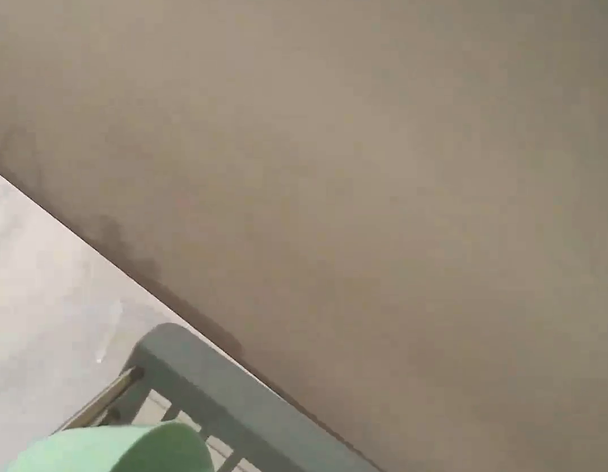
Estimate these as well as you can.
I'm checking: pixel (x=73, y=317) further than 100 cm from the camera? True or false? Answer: False.
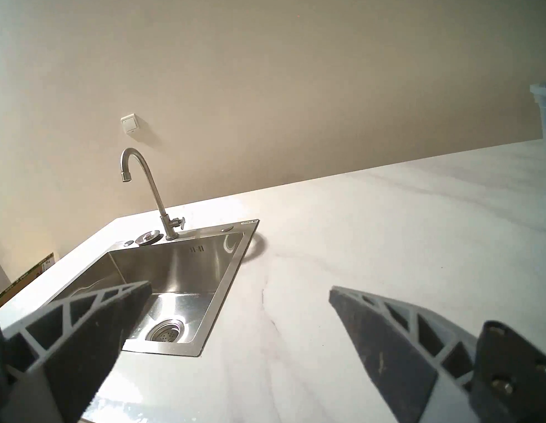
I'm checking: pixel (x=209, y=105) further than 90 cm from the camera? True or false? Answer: True.
